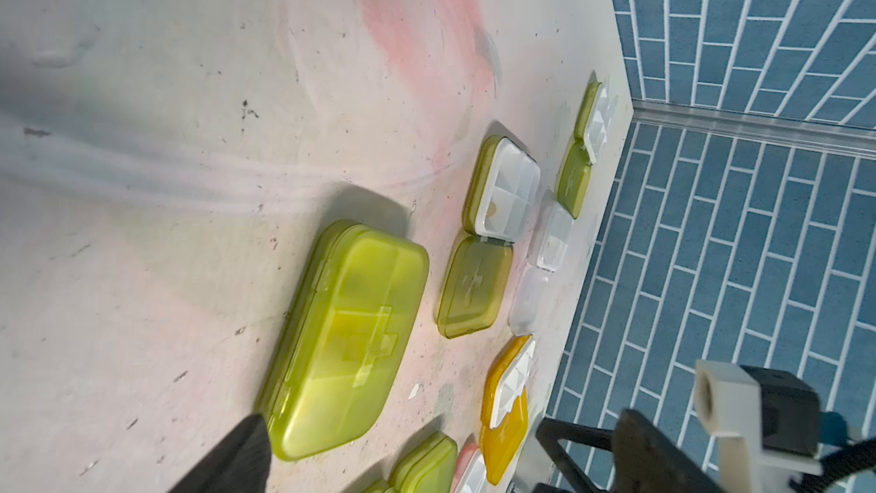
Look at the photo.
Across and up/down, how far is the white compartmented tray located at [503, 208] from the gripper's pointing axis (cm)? Right by 4.6 cm, then down by 5.6 cm.
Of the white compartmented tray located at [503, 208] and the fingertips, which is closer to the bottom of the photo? The fingertips.
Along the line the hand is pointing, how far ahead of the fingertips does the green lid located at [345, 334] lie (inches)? 2.8 in.
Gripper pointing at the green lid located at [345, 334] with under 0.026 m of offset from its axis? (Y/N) N.
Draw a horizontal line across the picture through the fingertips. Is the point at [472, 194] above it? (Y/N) Y.
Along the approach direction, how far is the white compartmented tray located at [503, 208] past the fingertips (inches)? 7.7 in.
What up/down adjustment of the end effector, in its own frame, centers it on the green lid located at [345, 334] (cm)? Down by 4.6 cm.
